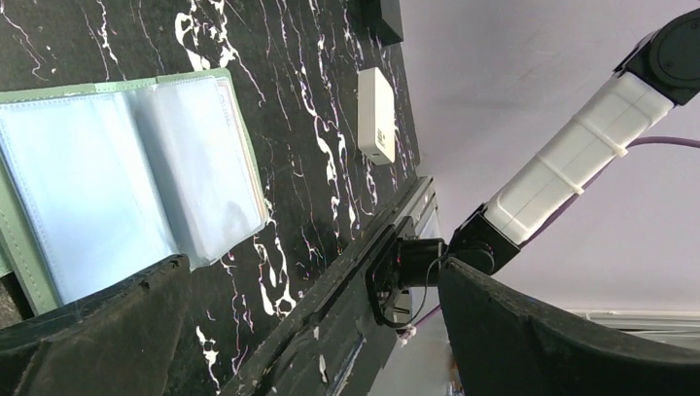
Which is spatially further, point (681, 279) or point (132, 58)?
point (681, 279)

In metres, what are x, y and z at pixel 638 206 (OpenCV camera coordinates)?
(0.463, 0.015, 0.707)

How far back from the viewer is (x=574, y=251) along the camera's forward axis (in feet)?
2.50

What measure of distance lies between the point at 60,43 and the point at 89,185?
6.3cm

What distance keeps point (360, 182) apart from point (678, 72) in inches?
11.95

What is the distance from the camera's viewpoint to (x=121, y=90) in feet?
0.62

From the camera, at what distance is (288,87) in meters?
0.35

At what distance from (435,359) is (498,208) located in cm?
35.6

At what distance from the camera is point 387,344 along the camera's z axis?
1.672 ft

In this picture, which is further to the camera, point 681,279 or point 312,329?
point 681,279

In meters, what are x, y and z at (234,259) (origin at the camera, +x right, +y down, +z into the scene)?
(-0.074, 0.039, 0.264)

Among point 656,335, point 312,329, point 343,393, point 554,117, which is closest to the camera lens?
point 312,329

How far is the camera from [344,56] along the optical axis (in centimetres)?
47.6

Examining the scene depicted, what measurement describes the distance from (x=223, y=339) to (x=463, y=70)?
2.041ft

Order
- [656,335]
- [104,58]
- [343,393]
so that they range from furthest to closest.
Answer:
[656,335], [343,393], [104,58]

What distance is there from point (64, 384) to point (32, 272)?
99 millimetres

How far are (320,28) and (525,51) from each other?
405 millimetres

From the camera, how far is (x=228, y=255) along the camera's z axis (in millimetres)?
259

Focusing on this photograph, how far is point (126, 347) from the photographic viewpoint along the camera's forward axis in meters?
0.10

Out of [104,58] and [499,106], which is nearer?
[104,58]

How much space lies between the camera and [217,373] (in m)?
0.24

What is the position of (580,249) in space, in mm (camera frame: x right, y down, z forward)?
(401, 91, 757)

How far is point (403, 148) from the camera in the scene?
675mm
